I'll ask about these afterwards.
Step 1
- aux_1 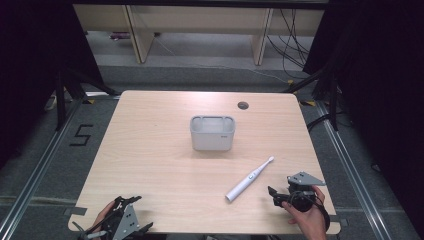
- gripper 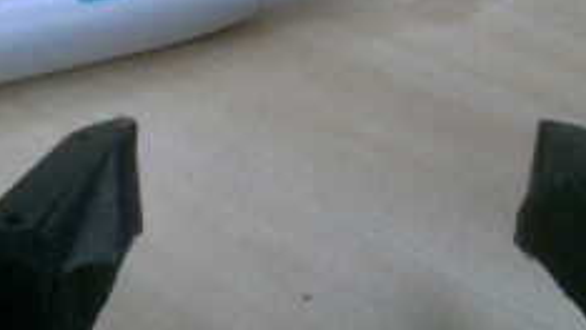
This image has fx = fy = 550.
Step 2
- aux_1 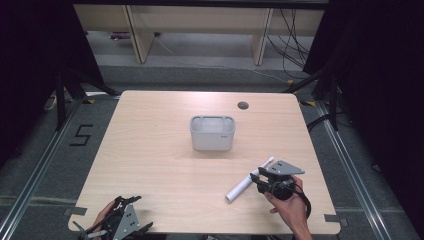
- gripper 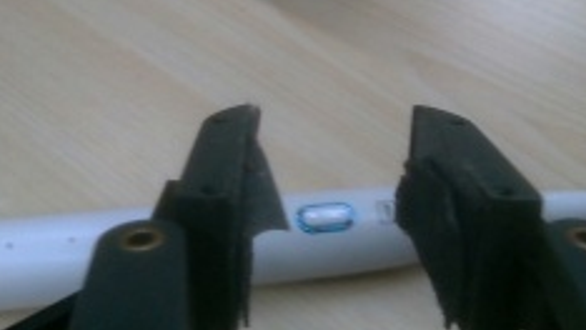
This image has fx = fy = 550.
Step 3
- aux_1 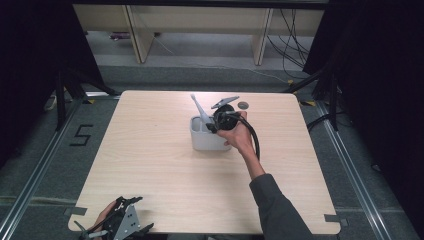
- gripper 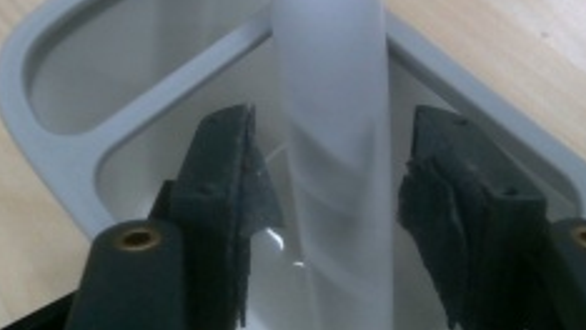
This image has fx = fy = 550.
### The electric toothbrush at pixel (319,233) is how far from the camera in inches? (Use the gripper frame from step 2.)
The distance between the lens and the electric toothbrush at pixel (319,233) is 6.1 in.

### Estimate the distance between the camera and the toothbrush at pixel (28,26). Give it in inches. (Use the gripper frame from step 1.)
Relative to the camera, the toothbrush at pixel (28,26) sits at a depth of 5.7 in.

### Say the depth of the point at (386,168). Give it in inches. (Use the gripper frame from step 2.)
Along the camera's viewing axis, the point at (386,168) is 7.5 in out.

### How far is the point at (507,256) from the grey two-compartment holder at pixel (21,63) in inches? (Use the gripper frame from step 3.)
The grey two-compartment holder at pixel (21,63) lies at a distance from the point at (507,256) of about 3.8 in.

